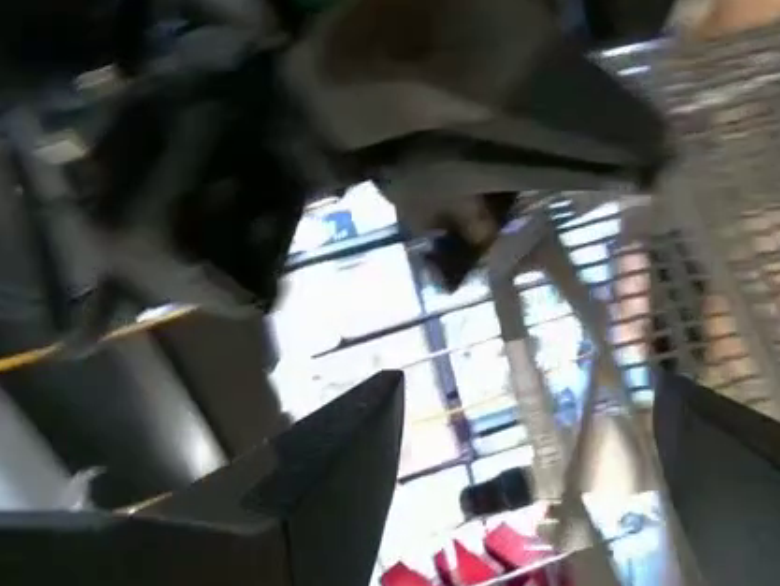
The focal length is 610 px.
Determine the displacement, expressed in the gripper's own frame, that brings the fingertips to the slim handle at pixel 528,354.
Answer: Right by 13mm, down by 69mm and forward by 162mm.
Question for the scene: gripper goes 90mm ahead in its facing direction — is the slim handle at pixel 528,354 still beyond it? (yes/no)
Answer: Yes.
